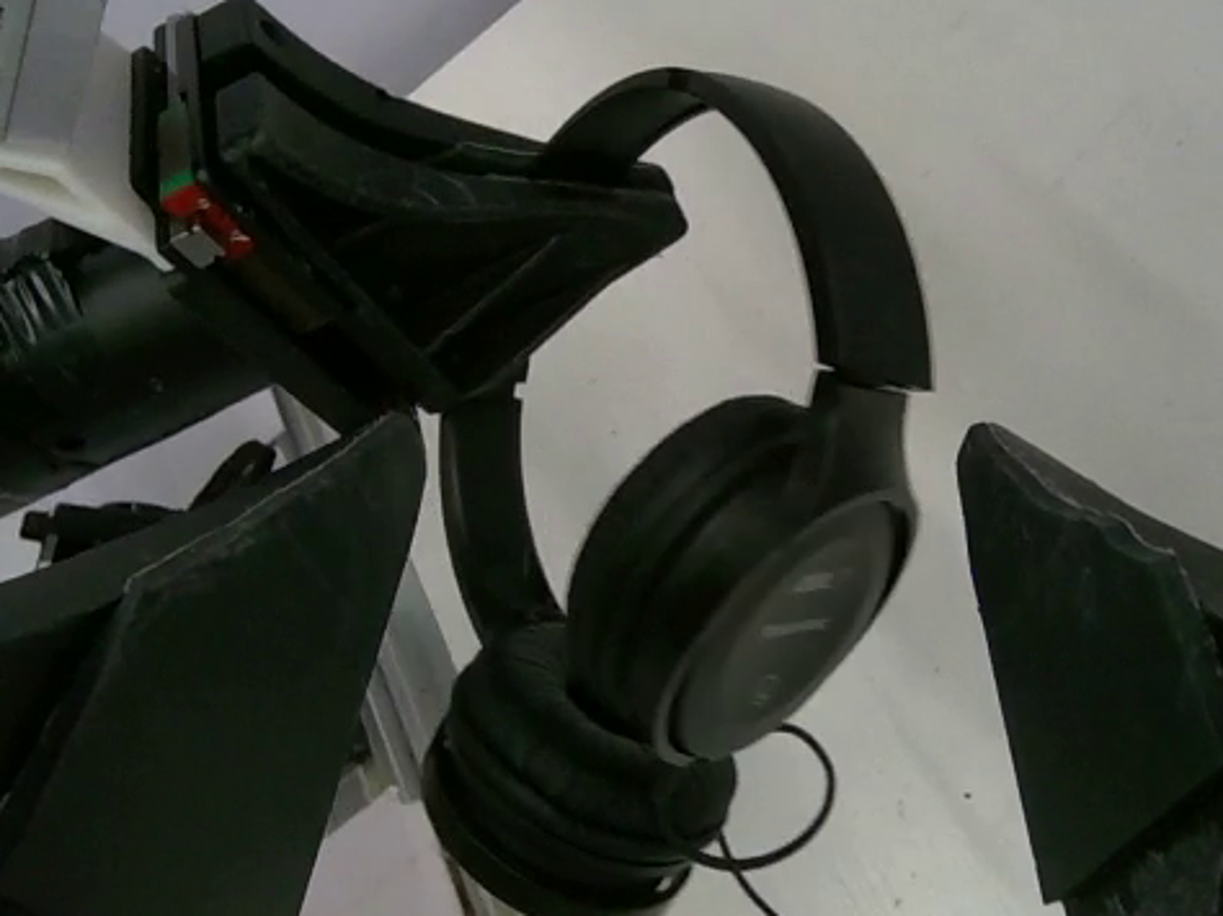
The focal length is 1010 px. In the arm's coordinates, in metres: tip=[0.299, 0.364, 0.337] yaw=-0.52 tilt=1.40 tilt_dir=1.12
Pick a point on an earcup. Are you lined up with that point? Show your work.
Earcup: at (744, 437)
Going straight down, the gripper lands at: (748, 499)
Error right in the picture ≈ -0.001 m
Error up in the picture ≈ 0.012 m
Picture right, in the arm's axes = (cos(yaw), sin(yaw)) = (cos(-0.52), sin(-0.52)) = (0.868, -0.497)
Picture up, in the arm's axes = (-sin(yaw), cos(yaw)) = (0.497, 0.868)
Move = error right × picture right + error up × picture up = -0.001 × (0.868, -0.497) + 0.012 × (0.497, 0.868) = (0.005, 0.011) m
New position = tip + move = (0.299, 0.364) + (0.005, 0.011) = (0.304, 0.375) m
Length of the move = √(0.005² + 0.011²) = 0.012 m
Lined up (within 0.02 m)? 0.012 < 0.02, so yes
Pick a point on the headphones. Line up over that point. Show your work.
Headphones: at (739, 563)
Going straight down, the gripper lands at: (748, 499)
Error right in the picture ≈ -0.002 m
Error up in the picture ≈ -0.010 m
Picture right, in the arm's axes = (cos(yaw), sin(yaw)) = (cos(-0.52), sin(-0.52)) = (0.868, -0.497)
Picture up, in the arm's axes = (-sin(yaw), cos(yaw)) = (0.497, 0.868)
Move = error right × picture right + error up × picture up = -0.002 × (0.868, -0.497) + (-0.010) × (0.497, 0.868) = (-0.007, -0.008) m
New position = tip + move = (0.299, 0.364) + (-0.007, -0.008) = (0.292, 0.356) m
Length of the move = √((-0.007)² + (-0.008)²) = 0.011 m
Lined up to begin with (within 0.02 m)? 0.011 < 0.02, so yes
